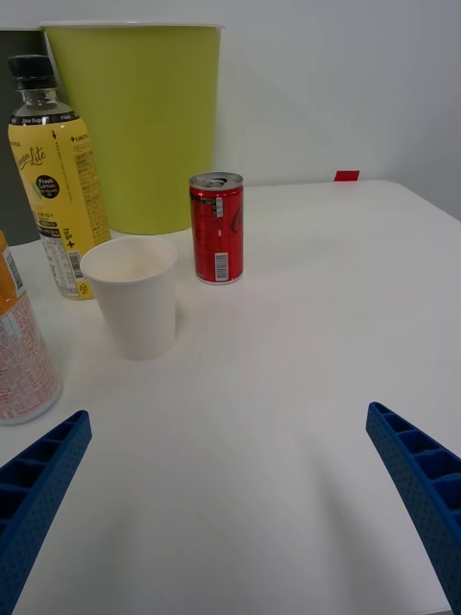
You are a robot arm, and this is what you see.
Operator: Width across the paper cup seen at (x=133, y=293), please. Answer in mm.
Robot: roughly 62 mm
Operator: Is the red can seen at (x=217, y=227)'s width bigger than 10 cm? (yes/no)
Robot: No
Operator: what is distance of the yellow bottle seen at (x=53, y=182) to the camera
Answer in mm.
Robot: Estimated at 310 mm.
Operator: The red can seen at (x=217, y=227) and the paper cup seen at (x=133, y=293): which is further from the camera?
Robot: the red can
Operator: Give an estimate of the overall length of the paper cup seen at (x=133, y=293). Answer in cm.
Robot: 9.9 cm.
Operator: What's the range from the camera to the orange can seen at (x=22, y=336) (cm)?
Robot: Approximately 22.8 cm.
